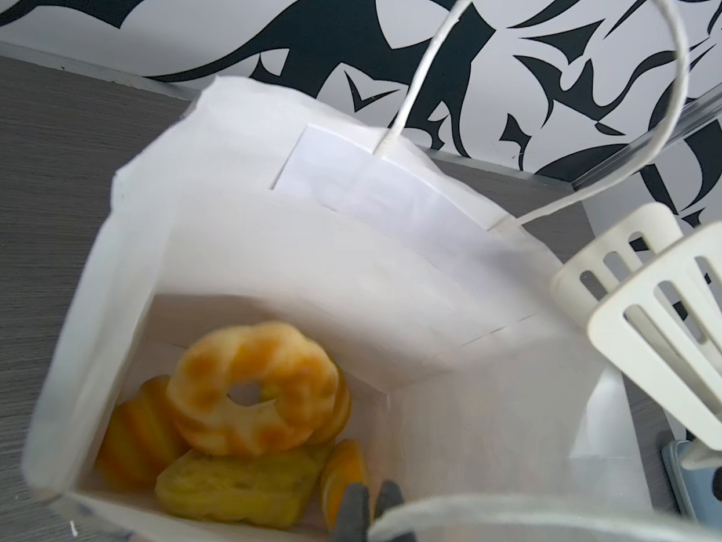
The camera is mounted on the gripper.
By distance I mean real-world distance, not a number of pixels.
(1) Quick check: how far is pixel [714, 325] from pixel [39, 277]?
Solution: 41 cm
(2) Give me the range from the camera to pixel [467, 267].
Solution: 19 cm
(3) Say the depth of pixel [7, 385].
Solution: 27 cm
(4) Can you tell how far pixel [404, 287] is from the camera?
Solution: 22 cm
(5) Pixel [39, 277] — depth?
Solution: 31 cm
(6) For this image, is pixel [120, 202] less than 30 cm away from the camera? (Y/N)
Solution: Y
